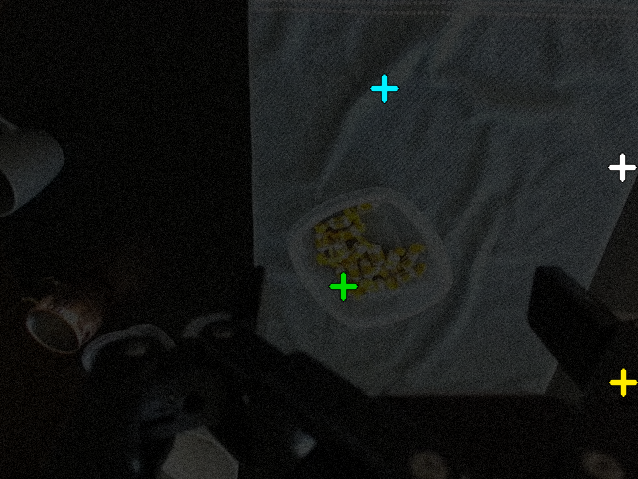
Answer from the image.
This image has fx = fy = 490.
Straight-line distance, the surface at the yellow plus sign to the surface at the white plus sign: 48.9 centimetres.
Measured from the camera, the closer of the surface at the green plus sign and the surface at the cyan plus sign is the surface at the cyan plus sign.
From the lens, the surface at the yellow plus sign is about 9.1 centimetres away.
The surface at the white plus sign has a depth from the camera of 50.0 centimetres.
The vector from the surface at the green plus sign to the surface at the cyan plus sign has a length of 25.7 centimetres.
